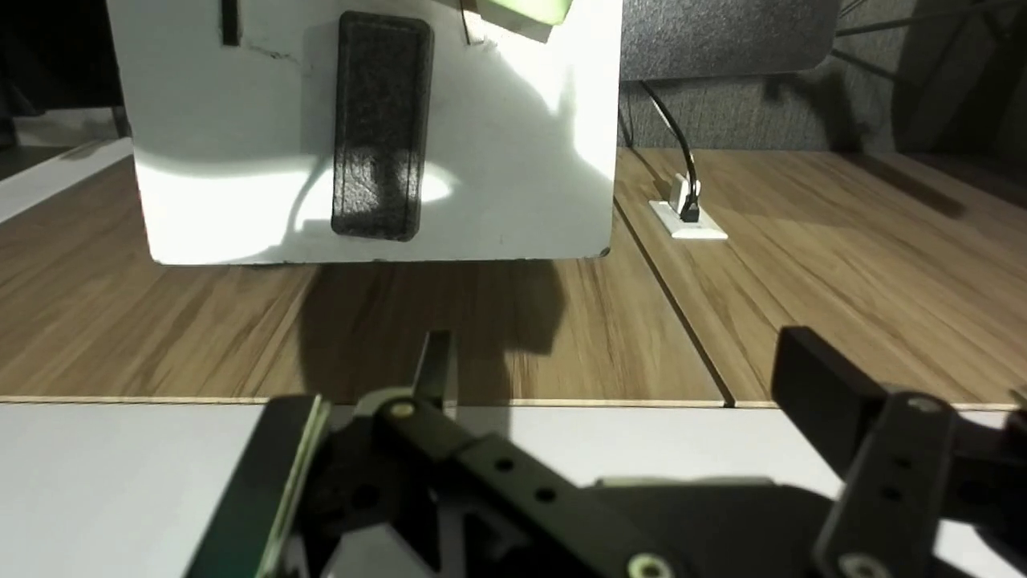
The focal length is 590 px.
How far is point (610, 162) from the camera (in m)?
0.360
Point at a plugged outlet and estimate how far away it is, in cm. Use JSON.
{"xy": [688, 217], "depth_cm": 91.3}
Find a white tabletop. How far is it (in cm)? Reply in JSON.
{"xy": [118, 482], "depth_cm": 43.7}
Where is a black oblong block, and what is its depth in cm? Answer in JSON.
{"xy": [380, 120], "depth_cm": 35.4}
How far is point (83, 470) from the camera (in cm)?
44.8
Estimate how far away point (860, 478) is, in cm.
8.8
